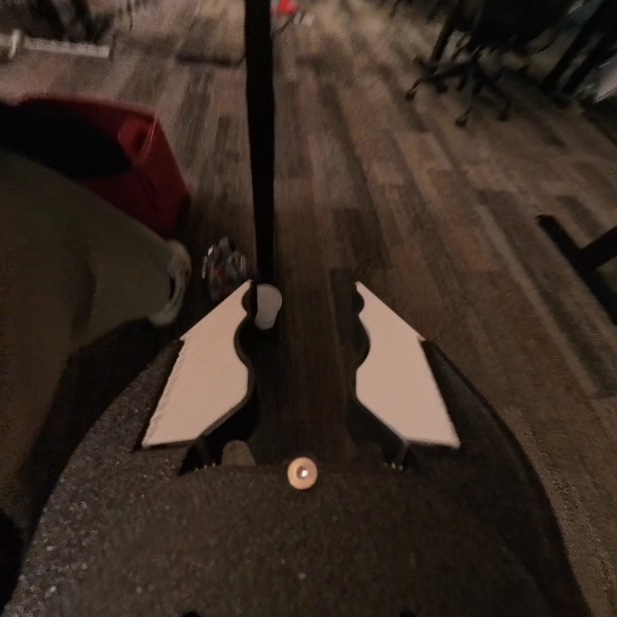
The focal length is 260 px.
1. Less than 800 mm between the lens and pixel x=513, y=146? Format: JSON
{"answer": false}
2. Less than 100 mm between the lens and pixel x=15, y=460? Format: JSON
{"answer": false}
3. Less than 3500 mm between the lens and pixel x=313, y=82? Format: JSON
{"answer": true}
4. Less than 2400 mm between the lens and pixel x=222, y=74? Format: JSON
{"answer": true}
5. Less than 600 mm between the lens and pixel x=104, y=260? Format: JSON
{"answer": true}
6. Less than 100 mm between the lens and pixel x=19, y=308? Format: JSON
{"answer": false}
